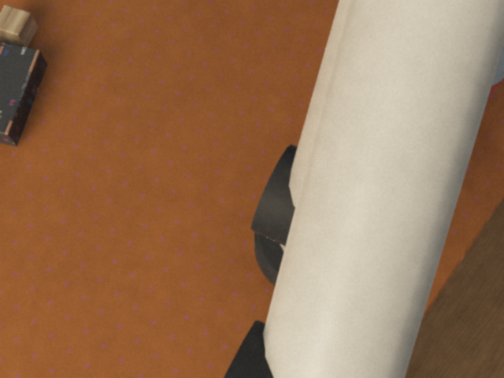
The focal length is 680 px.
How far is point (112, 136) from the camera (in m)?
0.611
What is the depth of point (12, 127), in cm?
58.8
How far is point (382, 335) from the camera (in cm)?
21.9
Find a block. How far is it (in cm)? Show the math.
Pixel: (16, 27)
Edges: (11, 44), (22, 10)
Apparent span = √((22 − 11)² + (44 − 10)²) = 36 px
Physical span ≈ 3.3 cm
Distance from the camera = focal length × physical span ÷ apparent span = 680 × 3.3 ÷ 36 = 62.3 cm
